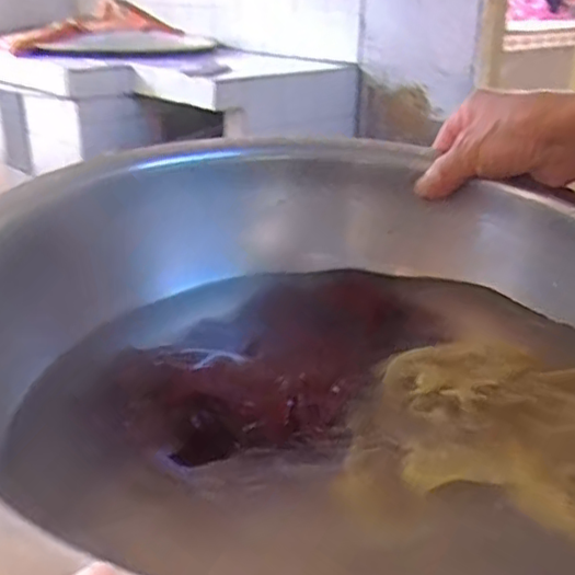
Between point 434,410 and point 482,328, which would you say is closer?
point 434,410

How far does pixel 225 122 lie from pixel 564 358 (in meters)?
1.942

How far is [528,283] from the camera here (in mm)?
438

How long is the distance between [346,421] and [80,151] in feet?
7.362

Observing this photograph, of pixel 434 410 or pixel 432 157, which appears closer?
pixel 434 410

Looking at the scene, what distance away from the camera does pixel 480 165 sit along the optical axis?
41.9 cm

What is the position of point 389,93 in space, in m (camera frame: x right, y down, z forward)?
(0.361, -0.687, 2.423)

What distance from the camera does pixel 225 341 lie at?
434 mm

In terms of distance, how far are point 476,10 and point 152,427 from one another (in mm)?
2129

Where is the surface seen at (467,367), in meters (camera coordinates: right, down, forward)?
(0.096, 0.043, 0.368)

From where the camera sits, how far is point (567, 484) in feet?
0.954

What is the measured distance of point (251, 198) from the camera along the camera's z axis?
471 mm

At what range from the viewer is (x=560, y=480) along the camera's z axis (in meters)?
0.292

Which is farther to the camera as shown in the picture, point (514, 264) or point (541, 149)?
point (514, 264)

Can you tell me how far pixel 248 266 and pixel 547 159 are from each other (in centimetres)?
20.3

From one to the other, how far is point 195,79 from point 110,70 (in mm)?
436

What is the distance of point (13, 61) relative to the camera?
2.460 meters

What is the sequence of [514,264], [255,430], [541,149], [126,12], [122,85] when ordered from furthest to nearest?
[126,12], [122,85], [514,264], [541,149], [255,430]

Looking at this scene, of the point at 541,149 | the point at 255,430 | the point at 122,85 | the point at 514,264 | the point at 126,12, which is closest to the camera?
the point at 255,430

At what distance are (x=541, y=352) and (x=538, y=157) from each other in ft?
0.388

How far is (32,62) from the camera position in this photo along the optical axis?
236.4 cm

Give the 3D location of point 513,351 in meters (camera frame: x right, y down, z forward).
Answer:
(0.125, 0.035, 0.382)

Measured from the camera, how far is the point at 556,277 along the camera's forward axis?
16.53 inches
